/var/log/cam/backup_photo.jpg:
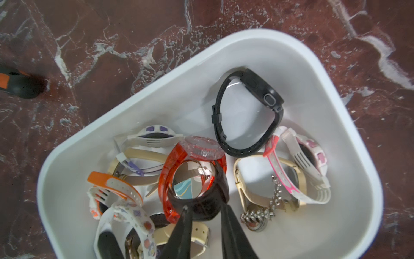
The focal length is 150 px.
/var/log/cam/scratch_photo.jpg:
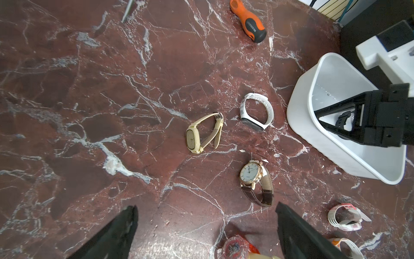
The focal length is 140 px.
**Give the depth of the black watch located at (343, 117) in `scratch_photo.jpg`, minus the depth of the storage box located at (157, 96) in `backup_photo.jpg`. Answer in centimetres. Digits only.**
19.4

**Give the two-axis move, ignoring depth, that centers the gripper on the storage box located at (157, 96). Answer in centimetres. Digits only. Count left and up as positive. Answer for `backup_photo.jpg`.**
[4.0, 5.7]

